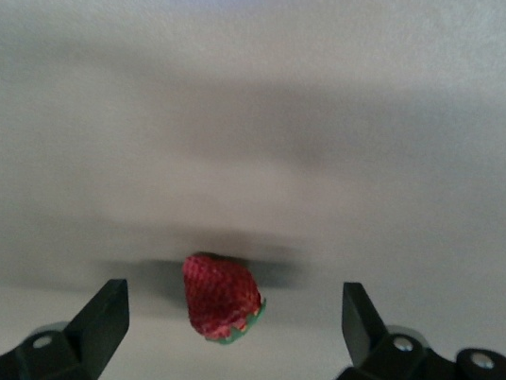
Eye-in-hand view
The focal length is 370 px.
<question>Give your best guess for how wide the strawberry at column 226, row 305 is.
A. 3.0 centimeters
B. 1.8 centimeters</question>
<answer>A</answer>
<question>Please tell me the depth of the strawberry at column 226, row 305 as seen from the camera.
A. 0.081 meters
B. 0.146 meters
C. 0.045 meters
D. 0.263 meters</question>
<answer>B</answer>
